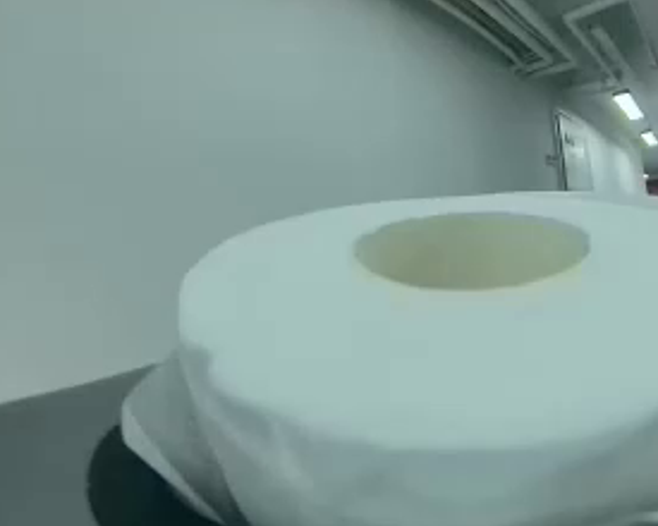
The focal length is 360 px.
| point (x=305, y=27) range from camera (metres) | 1.46 |
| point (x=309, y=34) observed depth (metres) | 1.47 |
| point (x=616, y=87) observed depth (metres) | 2.78 |
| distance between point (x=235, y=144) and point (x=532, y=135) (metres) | 2.60 |
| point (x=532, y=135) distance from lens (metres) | 2.70 |
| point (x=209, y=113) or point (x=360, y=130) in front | point (x=209, y=113) |
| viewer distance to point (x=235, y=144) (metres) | 1.35 |
